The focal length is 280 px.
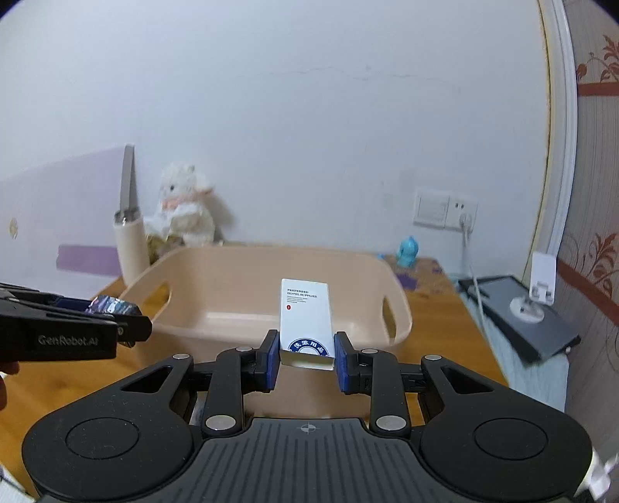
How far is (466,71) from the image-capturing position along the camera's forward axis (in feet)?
1.613

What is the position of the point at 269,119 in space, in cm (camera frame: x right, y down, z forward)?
(-8.8, -35.8, 61.0)

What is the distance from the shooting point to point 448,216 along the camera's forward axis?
0.652 metres

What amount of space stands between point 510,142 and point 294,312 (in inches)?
29.29

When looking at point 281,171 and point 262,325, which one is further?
point 281,171

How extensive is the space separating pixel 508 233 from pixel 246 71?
0.794m

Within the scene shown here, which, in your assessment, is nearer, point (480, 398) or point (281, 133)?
point (480, 398)

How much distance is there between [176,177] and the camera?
0.597 meters

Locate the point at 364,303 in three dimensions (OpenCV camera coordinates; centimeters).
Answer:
(8.0, 4.4, 39.8)

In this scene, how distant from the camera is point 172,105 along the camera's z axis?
23.92 inches

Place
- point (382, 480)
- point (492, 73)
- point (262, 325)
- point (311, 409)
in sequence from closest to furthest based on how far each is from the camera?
point (382, 480)
point (311, 409)
point (262, 325)
point (492, 73)

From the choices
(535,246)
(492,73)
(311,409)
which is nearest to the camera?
(311,409)

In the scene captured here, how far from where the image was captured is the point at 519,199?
603mm

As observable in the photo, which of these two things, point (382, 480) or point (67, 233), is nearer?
point (382, 480)

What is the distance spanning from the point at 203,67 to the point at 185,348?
0.686 metres

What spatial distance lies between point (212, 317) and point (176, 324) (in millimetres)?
67

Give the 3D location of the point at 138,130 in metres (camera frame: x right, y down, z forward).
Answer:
(-0.471, -0.394, 0.641)

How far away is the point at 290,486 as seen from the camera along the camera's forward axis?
0.130ft

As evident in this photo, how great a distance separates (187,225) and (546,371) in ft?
2.794

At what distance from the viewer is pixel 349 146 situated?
0.619 meters

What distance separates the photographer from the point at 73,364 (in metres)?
0.296

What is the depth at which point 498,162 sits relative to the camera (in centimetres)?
57.5

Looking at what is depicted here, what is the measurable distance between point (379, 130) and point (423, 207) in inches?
8.37
